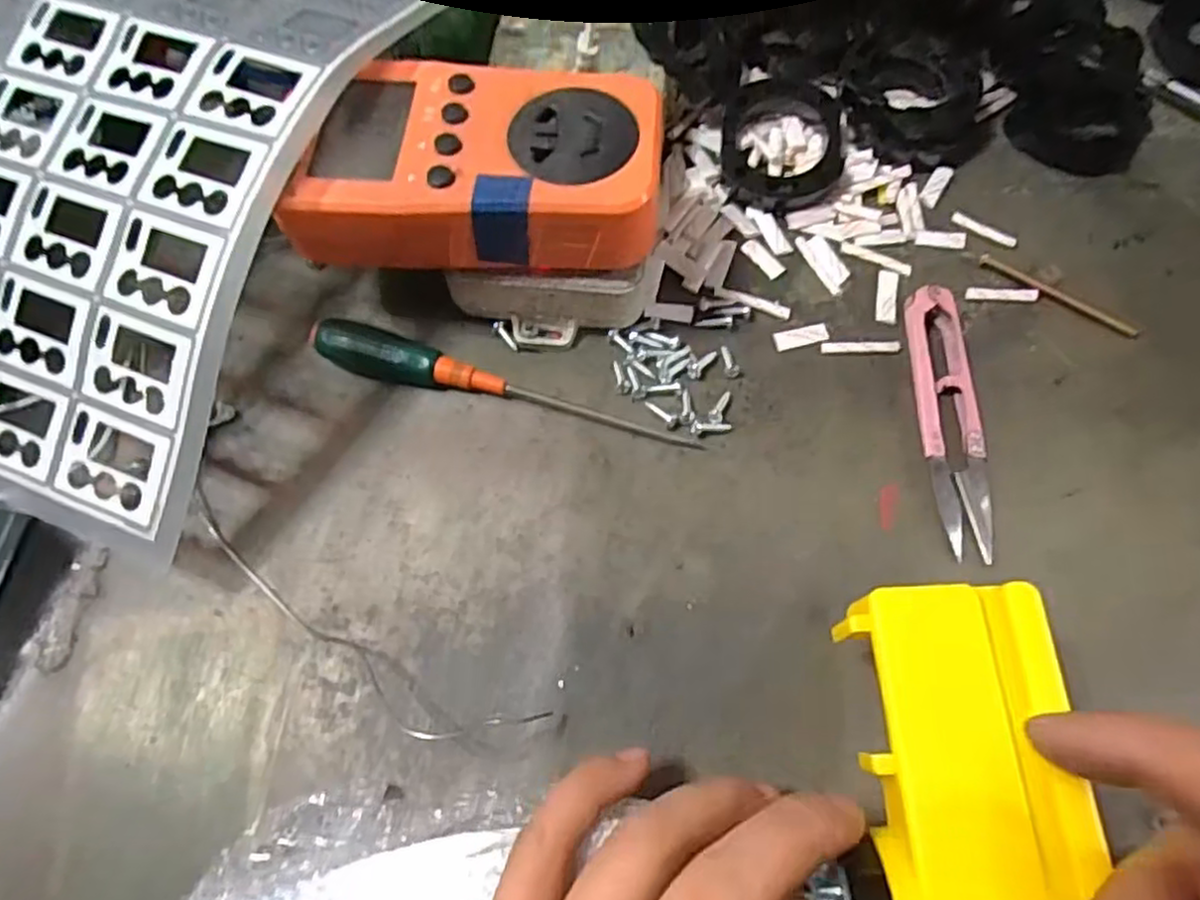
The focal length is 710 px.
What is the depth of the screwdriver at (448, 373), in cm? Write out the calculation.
Edges: (322, 323), (700, 450)
Physical size across the view ≈ 14.7 cm
Apparent size = √((700 - 322)² + (450 - 323)²) = 399 px
Depth = focal length · physical size / apparent size = 710 · 14.7 / 399 = 26.2 cm
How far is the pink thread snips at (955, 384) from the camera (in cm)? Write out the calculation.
Edges: (940, 286), (983, 562)
Physical size across the view ≈ 10.1 cm
Apparent size = √((983 - 940)² + (562 - 286)²) = 279 px
Depth = focal length · physical size / apparent size = 710 · 10.1 / 279 = 25.7 cm
